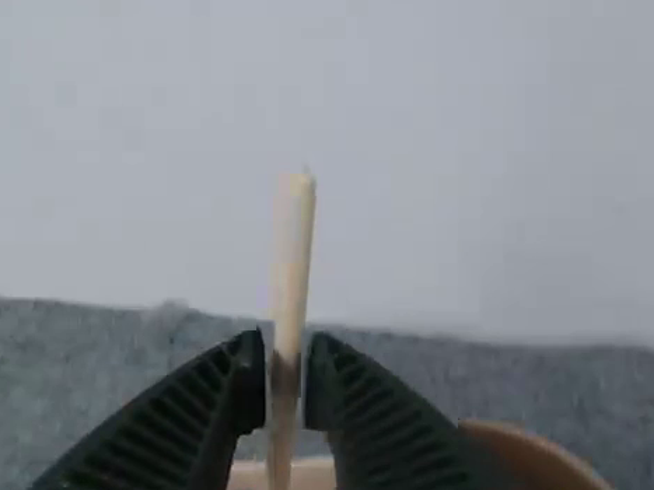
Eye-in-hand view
In this image, the depth of the surface at (52, 315) is roughly 487 millimetres.
In this image, the depth of the surface at (221, 280) is roughly 453 millimetres.
The surface at (195, 282) is farther from the camera than the surface at (481, 395) by 61 millimetres.
The camera sees the surface at (219, 258) at a depth of 438 millimetres.
The distance between the camera and the surface at (112, 46) comes out to 338 millimetres.
From the viewpoint of this photo, the surface at (591, 147) is 328 millimetres away.
